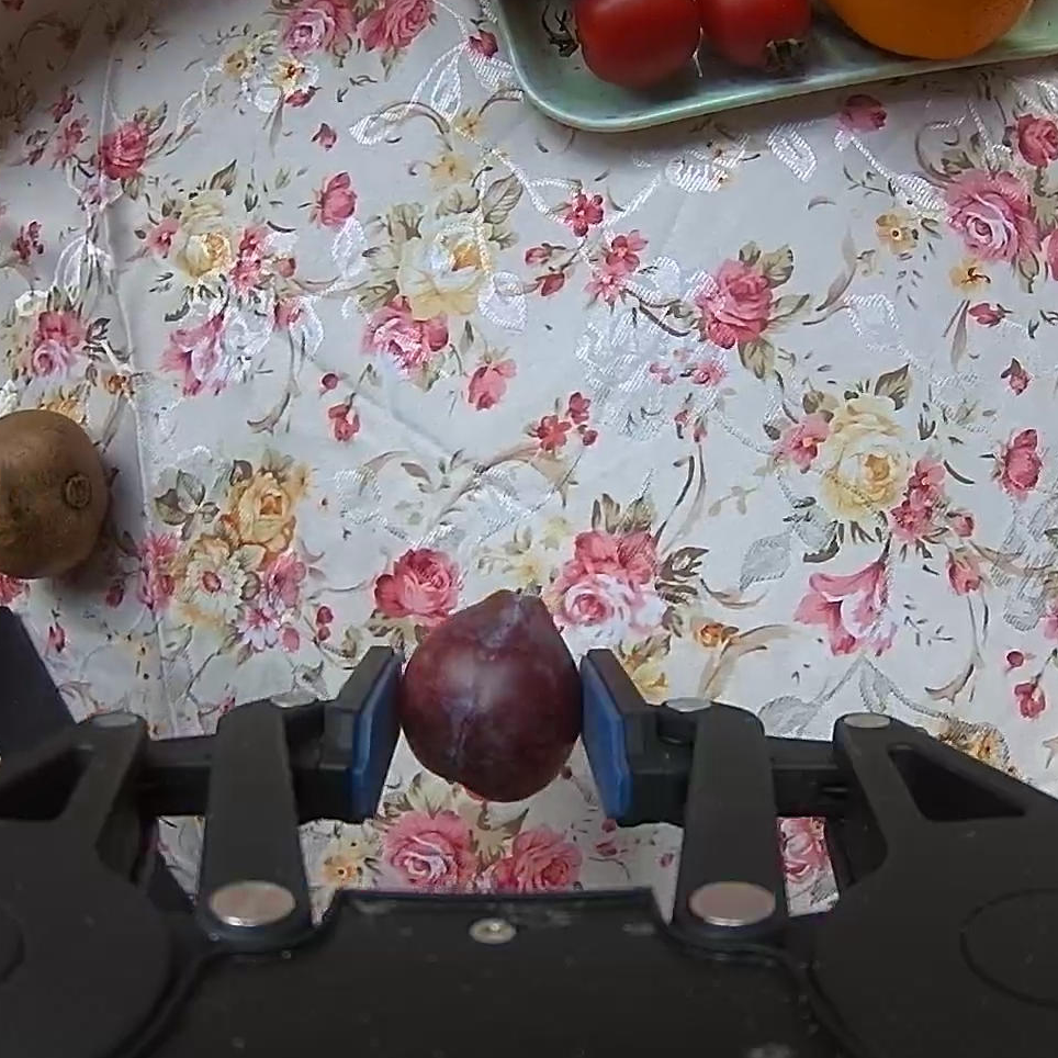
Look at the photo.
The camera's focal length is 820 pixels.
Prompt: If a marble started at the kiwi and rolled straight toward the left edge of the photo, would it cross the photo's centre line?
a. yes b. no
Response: b

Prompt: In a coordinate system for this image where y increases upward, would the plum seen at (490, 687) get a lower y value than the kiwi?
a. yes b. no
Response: a

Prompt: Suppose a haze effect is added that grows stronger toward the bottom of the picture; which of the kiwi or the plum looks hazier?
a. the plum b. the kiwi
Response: a

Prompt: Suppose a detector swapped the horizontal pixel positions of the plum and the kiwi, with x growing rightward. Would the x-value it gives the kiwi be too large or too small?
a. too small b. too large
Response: b

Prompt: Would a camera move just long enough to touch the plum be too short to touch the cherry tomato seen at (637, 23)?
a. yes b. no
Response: a

